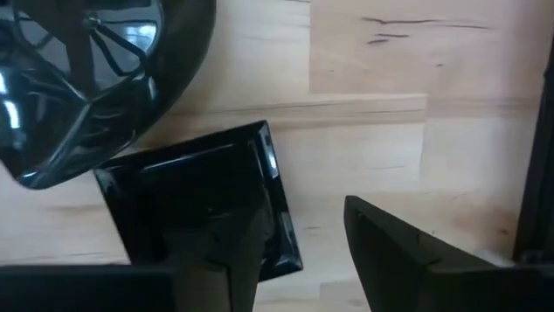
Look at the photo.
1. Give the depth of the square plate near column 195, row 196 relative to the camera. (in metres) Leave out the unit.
0.114
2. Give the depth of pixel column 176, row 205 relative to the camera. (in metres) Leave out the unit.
0.114
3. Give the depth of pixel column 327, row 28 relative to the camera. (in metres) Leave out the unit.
0.113
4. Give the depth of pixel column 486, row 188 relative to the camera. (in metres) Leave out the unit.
0.134
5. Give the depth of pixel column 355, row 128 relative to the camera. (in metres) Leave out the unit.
0.122
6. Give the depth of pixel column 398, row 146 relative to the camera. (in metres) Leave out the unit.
0.126
